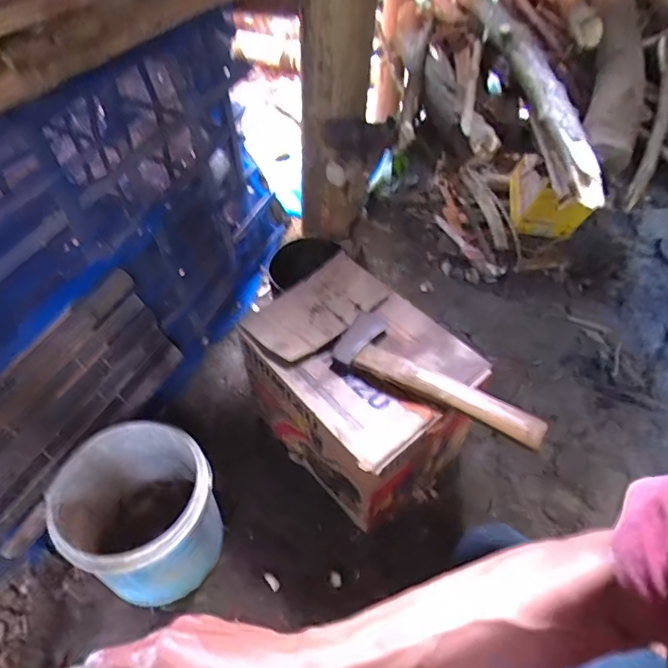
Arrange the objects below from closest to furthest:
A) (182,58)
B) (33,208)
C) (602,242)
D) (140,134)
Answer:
(33,208) < (182,58) < (140,134) < (602,242)

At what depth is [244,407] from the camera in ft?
2.897

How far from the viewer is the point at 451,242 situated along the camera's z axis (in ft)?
3.791

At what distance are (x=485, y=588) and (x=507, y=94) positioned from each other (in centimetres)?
71.1

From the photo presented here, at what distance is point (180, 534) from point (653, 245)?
1179 millimetres

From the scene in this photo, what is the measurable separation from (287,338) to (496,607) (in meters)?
0.436

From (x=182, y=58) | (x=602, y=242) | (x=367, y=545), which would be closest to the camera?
(x=367, y=545)

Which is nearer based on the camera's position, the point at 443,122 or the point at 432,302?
the point at 443,122

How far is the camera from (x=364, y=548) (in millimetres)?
751

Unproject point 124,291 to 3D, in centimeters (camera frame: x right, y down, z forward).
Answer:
(-29.3, -6.0, 70.9)

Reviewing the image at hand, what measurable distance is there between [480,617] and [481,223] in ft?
3.500

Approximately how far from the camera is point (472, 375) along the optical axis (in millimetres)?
639

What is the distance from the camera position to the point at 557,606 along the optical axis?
299mm

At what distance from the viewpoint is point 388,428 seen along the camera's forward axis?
1.957 ft

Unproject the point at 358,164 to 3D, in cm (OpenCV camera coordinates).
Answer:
(4.2, -29.3, 87.6)

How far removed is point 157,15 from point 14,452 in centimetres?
53.1

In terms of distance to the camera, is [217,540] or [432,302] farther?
[432,302]

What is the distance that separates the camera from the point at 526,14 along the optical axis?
874 mm

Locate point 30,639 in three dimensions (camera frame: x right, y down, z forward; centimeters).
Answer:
(-41.8, 42.2, 70.0)

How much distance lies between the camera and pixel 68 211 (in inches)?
24.12

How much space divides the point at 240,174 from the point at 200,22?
266mm

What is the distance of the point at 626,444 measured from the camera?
0.844 meters

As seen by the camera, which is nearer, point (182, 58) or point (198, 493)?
point (198, 493)
